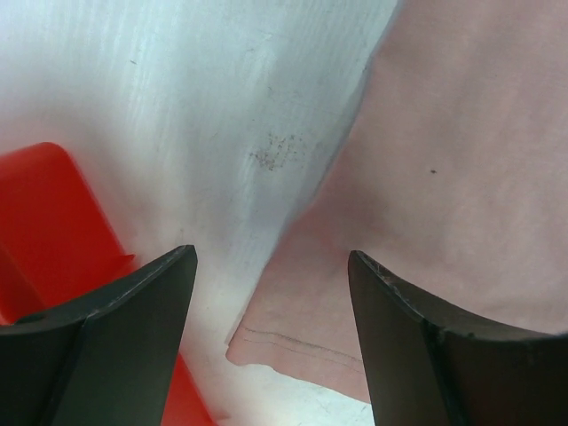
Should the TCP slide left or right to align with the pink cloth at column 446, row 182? Right
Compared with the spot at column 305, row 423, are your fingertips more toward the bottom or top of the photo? Top
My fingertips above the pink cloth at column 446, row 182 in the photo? No
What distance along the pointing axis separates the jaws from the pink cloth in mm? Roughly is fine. 24 mm
